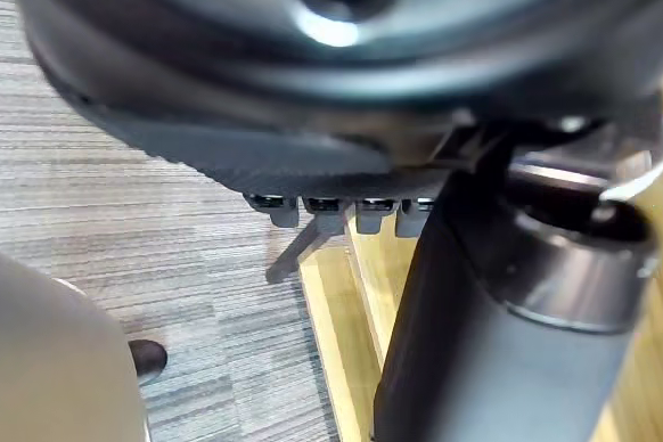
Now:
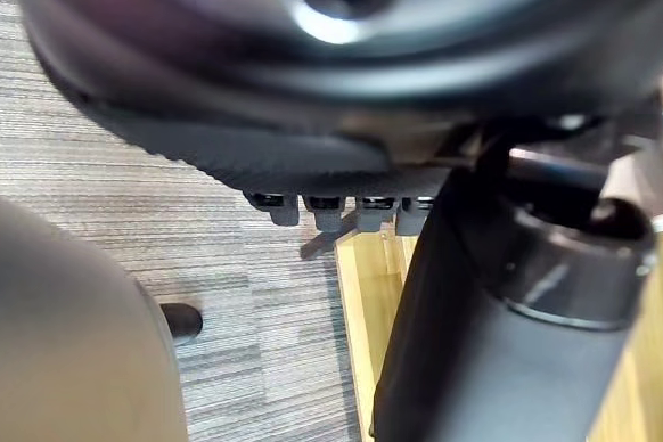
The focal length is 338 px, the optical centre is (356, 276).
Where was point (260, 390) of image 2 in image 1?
[234, 422]
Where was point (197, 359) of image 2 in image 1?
[164, 397]
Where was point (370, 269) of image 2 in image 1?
[338, 288]
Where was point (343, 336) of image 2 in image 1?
[318, 357]
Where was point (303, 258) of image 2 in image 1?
[270, 281]
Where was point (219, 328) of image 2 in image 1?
[185, 362]
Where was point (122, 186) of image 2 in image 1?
[74, 227]
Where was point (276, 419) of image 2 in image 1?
out of view
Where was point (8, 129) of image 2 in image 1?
out of view
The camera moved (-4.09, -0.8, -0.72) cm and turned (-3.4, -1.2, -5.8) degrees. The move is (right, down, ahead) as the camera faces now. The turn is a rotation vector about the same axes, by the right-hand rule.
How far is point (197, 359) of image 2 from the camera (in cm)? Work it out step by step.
Same point in image 1: (164, 397)
Lens distortion: small
Without the rotation = (164, 397) rotated by (3.4, 1.2, 5.8) degrees = (167, 355)
Disparity in x = 167 - 197 = -30 px
Pixels from centre = 167 - 356 = -189 px
Depth = (focal length * move right - pixels from centre * move ahead) / disparity = (338 * (-4.09) - (-189) * (-0.72)) / (-30) = (-1382.42 - 136.08) / (-30) = -1518.5 / (-30) = 50.6 cm
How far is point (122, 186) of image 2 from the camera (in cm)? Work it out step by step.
Same point in image 1: (74, 227)
Lens distortion: small
Without the rotation = (74, 227) rotated by (3.4, 1.2, 5.8) degrees = (90, 179)
Disparity in x = 90 - 122 = -32 px
Pixels from centre = 90 - 356 = -266 px
Depth = (focal length * move right - pixels from centre * move ahead) / disparity = (338 * (-4.09) - (-266) * (-0.72)) / (-32) = (-1382.42 - 191.52) / (-32) = -1573.94 / (-32) = 49.2 cm
